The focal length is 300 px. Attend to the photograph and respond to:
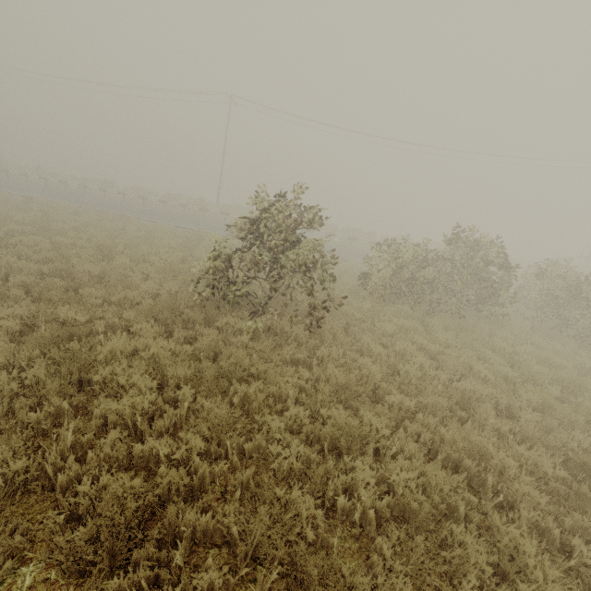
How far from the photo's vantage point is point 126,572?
9.30 feet

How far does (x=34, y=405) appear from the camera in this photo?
4355 mm

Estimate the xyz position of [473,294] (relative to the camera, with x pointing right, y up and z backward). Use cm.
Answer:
(693, 5, -1152)

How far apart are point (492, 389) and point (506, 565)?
384cm

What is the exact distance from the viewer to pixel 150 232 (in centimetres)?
1590

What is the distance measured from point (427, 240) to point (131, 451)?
1187 cm

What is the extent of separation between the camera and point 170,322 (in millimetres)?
6660

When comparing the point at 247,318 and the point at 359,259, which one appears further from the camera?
the point at 359,259

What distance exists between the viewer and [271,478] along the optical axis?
388 centimetres

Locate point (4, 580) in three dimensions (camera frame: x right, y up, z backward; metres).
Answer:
(-2.59, -2.53, -2.63)

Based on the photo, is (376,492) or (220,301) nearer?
(376,492)

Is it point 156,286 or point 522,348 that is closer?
point 156,286

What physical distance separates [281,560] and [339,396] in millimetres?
3012

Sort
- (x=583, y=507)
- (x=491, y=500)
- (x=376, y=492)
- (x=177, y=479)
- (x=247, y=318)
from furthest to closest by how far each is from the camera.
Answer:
(x=247, y=318) → (x=583, y=507) → (x=491, y=500) → (x=376, y=492) → (x=177, y=479)

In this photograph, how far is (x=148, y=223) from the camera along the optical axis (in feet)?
63.8

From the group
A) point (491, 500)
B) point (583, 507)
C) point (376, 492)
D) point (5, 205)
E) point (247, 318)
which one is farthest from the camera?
point (5, 205)

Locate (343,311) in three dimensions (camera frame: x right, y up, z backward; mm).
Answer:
(1642, -558, -10203)

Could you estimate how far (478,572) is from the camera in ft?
9.98

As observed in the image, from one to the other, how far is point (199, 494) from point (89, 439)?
169cm

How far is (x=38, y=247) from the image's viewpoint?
10.3 m

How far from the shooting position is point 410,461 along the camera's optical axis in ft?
14.0

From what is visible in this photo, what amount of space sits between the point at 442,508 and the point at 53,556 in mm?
4311
